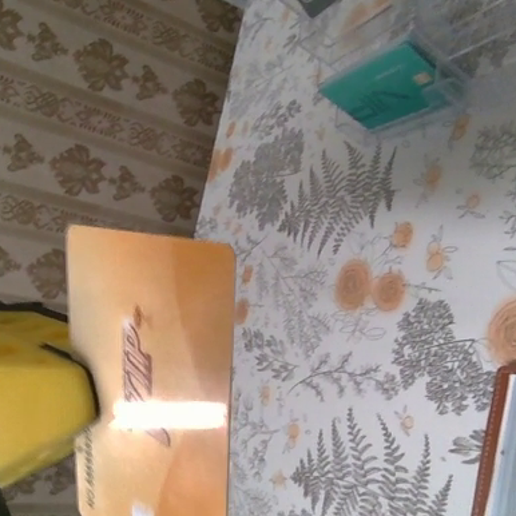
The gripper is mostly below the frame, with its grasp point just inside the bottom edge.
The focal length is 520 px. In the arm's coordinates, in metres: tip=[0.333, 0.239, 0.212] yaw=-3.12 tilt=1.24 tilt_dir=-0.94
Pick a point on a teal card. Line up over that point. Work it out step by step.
Teal card: pixel (389, 87)
Where the gripper would land: right of the image
Error right in the image ≈ -0.081 m
Error up in the image ≈ 0.272 m
Image right, in the arm's axes = (cos(yaw), sin(yaw)) = (cos(-3.12), sin(-3.12)) = (-1.000, -0.022)
Image up, in the arm's axes = (-sin(yaw), cos(yaw)) = (0.022, -1.000)
Move = error right × image right + error up × image up = -0.081 × (-1.000, -0.022) + 0.272 × (0.022, -1.000) = (0.087, -0.270) m
Goal = tip + move = (0.333, 0.239) + (0.087, -0.270) = (0.420, -0.031) m
Length of the move = √(0.087² + (-0.270)²) = 0.284 m
Lined up before the move (within 0.02 m)? 0.284 ≥ 0.02, so no
